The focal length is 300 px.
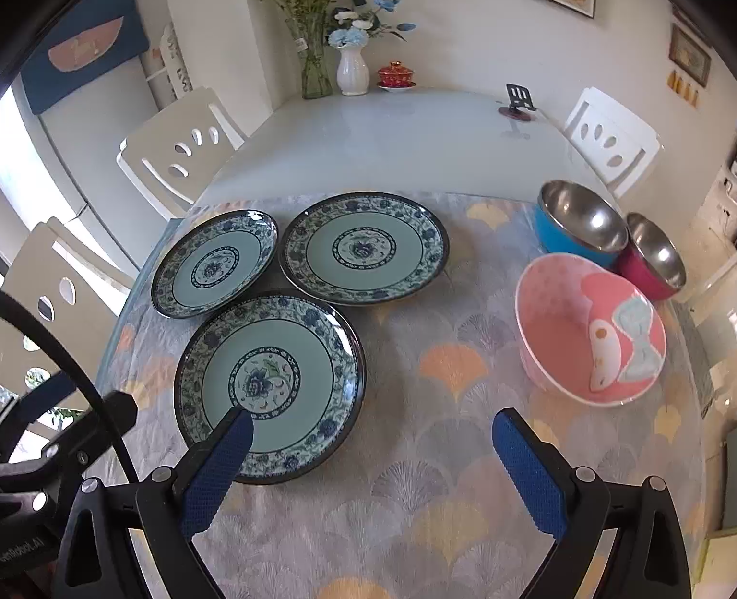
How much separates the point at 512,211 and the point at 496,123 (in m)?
0.378

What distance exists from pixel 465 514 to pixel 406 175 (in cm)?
44.4

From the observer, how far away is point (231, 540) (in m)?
0.173

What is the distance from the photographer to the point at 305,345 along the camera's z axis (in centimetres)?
26.7

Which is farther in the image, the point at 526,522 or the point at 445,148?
the point at 445,148

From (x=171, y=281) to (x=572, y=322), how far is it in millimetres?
469

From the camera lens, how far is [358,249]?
1.113 ft

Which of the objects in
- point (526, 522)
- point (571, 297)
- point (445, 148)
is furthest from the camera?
point (445, 148)

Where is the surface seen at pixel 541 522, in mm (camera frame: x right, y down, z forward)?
(52, 64, 57)

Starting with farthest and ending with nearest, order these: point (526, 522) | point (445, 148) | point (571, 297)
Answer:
point (445, 148) > point (571, 297) > point (526, 522)

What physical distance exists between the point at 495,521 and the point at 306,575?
0.165m

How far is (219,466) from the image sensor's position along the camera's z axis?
0.247 ft

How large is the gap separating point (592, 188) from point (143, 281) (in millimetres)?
787

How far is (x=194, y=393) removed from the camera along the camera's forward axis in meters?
0.235

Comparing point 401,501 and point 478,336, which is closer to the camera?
point 401,501

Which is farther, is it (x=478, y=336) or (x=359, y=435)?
(x=478, y=336)

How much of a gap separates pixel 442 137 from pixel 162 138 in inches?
22.80

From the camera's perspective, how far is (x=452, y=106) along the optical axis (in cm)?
62.6

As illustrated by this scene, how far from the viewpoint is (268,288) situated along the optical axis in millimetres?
318

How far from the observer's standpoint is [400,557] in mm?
165

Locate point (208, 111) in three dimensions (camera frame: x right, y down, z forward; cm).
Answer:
(-39.6, -48.8, 55.4)

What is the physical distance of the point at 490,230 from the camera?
344mm

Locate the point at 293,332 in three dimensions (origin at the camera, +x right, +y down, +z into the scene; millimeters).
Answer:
(-71, 31, 274)
